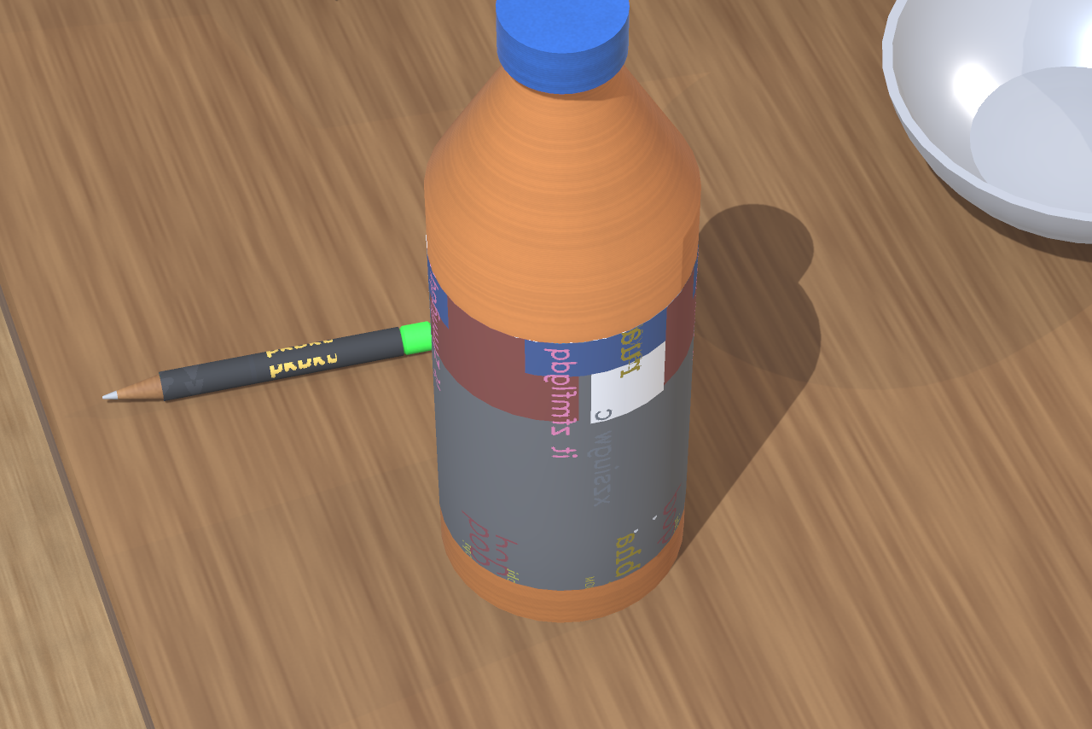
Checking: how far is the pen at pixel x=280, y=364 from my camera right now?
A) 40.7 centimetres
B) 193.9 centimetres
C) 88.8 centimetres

C) 88.8 centimetres

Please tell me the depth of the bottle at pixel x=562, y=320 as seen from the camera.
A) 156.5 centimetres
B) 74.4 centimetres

B) 74.4 centimetres

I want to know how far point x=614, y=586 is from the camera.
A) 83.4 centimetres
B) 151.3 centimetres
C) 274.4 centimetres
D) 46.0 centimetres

A) 83.4 centimetres

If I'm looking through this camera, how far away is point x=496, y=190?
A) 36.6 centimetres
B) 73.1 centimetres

B) 73.1 centimetres

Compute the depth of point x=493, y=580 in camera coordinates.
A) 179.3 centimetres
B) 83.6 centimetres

B) 83.6 centimetres

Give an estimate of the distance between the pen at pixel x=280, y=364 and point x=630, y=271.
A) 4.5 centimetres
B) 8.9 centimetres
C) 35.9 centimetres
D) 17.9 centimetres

D) 17.9 centimetres

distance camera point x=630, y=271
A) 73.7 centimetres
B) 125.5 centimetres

A) 73.7 centimetres

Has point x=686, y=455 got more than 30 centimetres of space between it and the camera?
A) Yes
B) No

A) Yes

